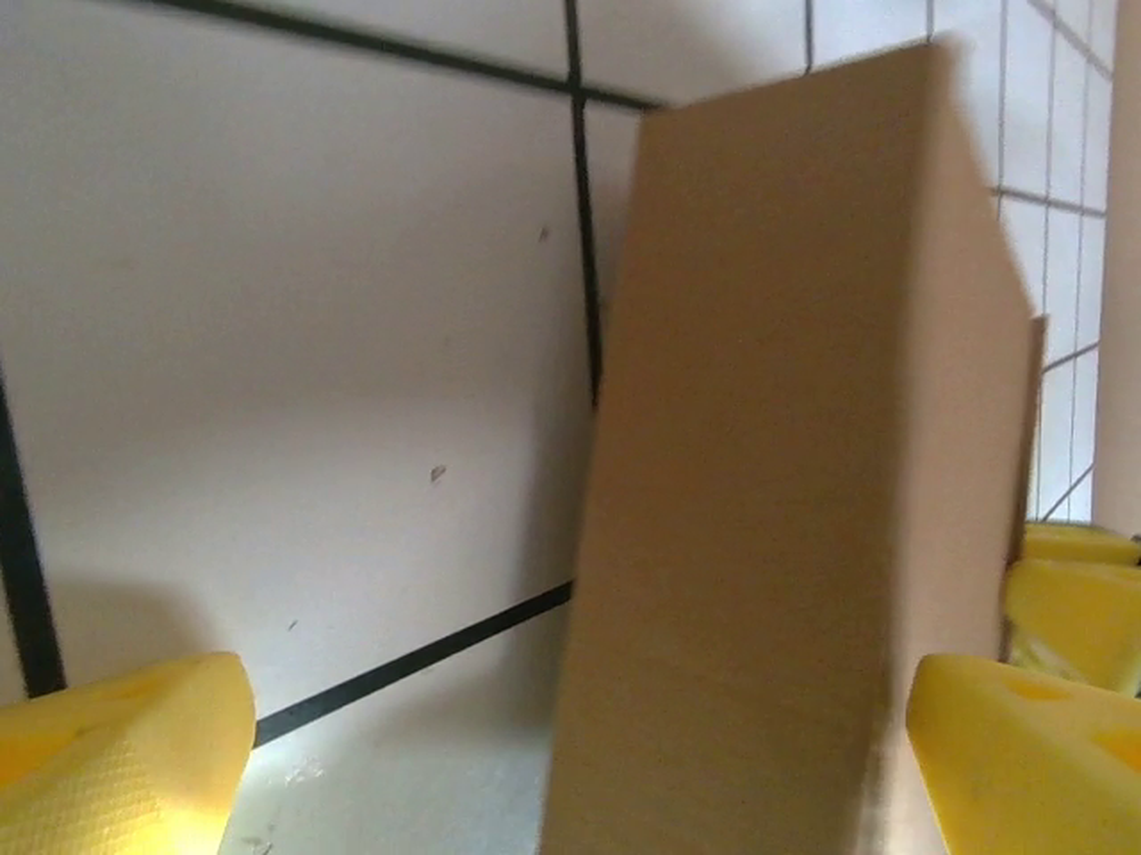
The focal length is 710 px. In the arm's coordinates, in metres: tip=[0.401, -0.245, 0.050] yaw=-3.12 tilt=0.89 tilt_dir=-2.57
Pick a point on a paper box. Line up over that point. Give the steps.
Paper box: pixel (803, 447)
Spot straight below the gripper: (414, 625)
Error right in the picture ≈ 0.023 m
Error up in the picture ≈ 0.032 m
Picture right, in the arm's axes = (cos(yaw), sin(yaw)) = (cos(-3.12), sin(-3.12)) = (-1.000, -0.022)
Picture up, in the arm's axes = (-sin(yaw), cos(yaw)) = (0.022, -1.000)
Move = error right × picture right + error up × picture up = 0.023 × (-1.000, -0.022) + 0.032 × (0.022, -1.000) = (-0.022, -0.033) m
Goal = tip + move = (0.401, -0.245) + (-0.022, -0.033) = (0.379, -0.278) m
Length of the move = √((-0.022)² + (-0.033)²) = 0.040 m
Lined up already (within 0.02 m)? 0.040 ≥ 0.02, so no
